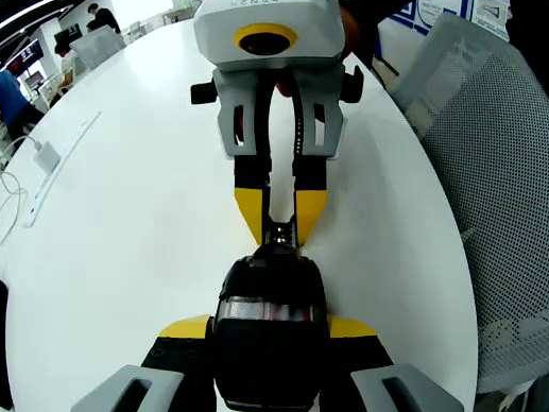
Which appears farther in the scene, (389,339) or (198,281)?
(198,281)

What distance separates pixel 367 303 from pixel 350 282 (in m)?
0.021

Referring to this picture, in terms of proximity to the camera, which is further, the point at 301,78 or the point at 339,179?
the point at 339,179

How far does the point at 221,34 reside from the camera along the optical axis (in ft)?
0.260

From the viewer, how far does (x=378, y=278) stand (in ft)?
0.516

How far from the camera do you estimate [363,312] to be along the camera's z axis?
144mm

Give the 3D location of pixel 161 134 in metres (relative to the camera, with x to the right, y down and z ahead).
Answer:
(-0.157, -0.100, 0.277)

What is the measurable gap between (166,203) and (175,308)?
105 mm

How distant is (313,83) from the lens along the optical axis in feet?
0.416

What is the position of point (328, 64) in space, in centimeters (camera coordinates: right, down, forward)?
(3.3, -8.8, 11.7)

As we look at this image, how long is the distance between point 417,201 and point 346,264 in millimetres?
105

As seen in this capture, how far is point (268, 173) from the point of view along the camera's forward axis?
16.2 centimetres

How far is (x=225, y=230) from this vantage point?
0.189m

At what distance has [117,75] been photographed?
20.72 inches

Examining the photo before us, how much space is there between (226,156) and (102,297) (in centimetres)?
17.7

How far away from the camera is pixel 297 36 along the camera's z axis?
0.083m

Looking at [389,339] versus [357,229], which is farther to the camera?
[357,229]

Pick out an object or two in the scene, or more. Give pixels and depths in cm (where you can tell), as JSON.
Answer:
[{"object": "tape measure", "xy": [270, 354], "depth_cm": 6.8}, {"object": "mesh chair", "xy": [524, 205]}]
